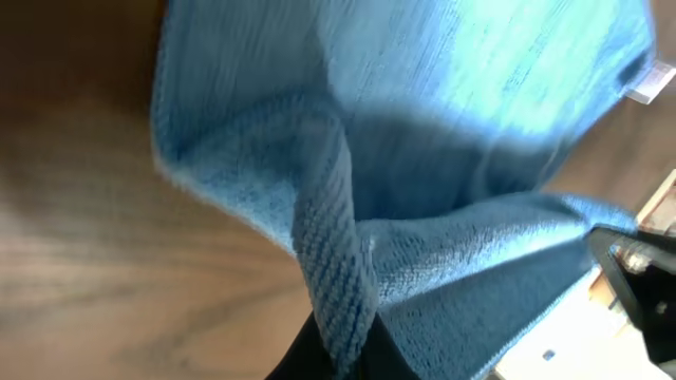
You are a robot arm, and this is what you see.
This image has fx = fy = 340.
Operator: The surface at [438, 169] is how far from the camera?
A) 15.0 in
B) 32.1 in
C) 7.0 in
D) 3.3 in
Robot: C
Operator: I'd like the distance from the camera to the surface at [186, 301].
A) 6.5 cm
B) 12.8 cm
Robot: B
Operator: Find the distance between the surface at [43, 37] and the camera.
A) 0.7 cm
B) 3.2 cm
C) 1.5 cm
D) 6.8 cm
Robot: D
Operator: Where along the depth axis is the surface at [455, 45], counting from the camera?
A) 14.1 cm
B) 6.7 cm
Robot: A
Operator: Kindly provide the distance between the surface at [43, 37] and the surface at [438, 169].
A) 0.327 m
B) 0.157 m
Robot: B
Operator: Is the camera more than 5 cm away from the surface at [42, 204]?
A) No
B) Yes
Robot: B
